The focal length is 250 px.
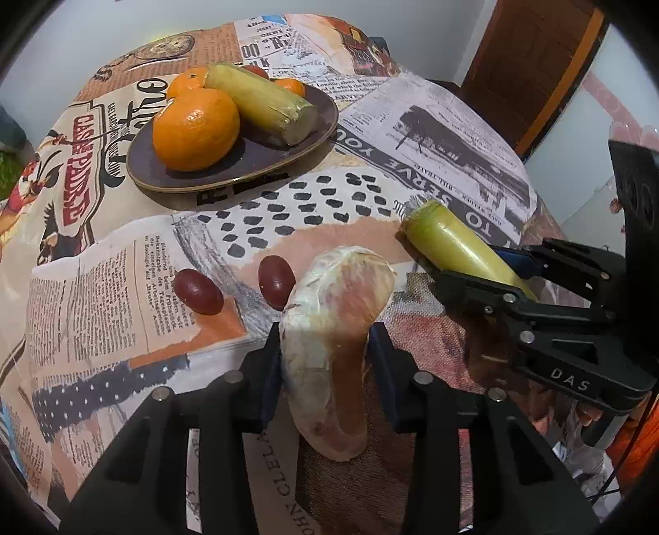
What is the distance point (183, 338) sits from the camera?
0.375ft

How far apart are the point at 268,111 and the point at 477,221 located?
184mm

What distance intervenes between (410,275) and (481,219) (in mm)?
98

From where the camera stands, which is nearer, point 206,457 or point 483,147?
point 206,457

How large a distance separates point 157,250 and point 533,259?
244 mm

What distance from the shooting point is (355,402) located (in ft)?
0.315

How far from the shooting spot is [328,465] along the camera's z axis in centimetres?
8.7

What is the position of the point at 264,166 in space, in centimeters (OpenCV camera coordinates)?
(-4.5, -6.8, 16.0)

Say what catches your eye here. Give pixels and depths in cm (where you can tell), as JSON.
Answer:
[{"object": "newspaper-print cloth", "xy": [445, 136], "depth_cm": 23.4}, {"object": "brown wooden door", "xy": [531, 61]}]

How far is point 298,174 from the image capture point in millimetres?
174

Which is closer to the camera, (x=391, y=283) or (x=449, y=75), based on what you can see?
(x=391, y=283)

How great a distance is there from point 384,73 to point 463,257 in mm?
330

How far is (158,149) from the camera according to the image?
0.426 feet

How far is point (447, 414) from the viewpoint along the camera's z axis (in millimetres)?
57

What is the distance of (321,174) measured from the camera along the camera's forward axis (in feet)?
0.579

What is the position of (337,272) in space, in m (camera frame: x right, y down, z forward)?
(0.003, 0.003, 0.114)

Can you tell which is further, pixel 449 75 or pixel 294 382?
pixel 449 75

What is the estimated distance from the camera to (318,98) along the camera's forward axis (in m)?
0.207
